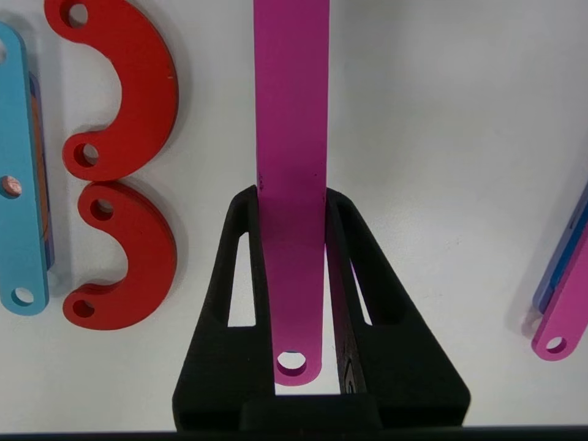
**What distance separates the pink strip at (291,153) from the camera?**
11.4cm

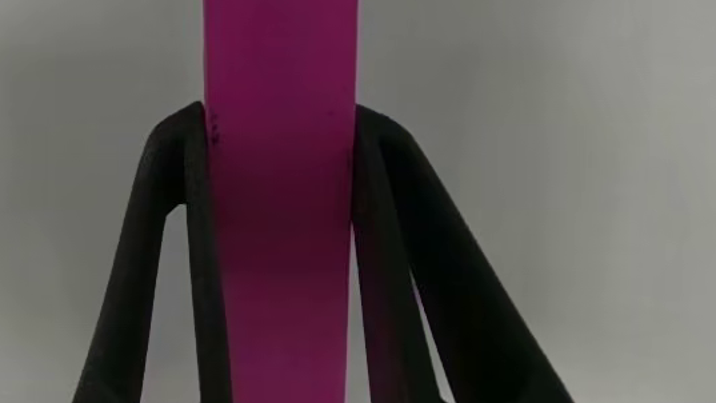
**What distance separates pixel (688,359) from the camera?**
17.1cm

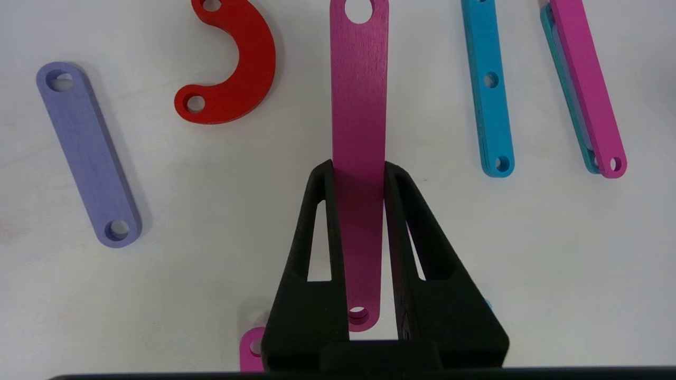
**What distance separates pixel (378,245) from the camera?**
12.7cm

